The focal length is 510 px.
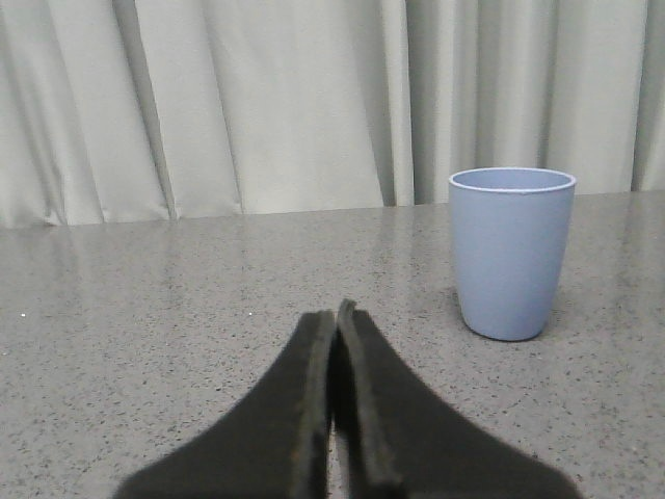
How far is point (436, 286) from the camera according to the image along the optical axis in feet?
1.430

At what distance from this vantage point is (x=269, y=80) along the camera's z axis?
648 millimetres

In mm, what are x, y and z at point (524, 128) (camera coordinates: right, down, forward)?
(257, -132, 691)

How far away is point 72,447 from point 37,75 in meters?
0.519

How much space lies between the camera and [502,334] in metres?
0.340

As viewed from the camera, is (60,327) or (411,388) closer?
(411,388)

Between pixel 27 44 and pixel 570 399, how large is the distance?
2.206 ft

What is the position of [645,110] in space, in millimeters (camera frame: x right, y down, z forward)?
(432, -160, 711)

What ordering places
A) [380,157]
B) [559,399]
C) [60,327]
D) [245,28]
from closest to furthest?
1. [559,399]
2. [60,327]
3. [245,28]
4. [380,157]

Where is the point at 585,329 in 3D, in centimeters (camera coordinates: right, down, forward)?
(17.4, 7.1, 35.4)

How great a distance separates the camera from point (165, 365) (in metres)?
0.331

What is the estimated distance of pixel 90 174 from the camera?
0.657 m

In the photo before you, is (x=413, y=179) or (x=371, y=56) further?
(x=413, y=179)

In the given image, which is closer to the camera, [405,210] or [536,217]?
[536,217]

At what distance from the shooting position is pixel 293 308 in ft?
1.328

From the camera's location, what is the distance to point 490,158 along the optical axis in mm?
724

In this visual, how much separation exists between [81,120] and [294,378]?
0.641 m

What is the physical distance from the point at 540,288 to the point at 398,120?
396 mm

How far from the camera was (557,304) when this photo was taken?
1.290 ft

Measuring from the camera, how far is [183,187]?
0.666 metres

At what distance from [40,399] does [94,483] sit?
0.092 m

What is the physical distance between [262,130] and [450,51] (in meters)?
0.264

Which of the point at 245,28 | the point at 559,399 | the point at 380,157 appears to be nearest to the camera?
the point at 559,399
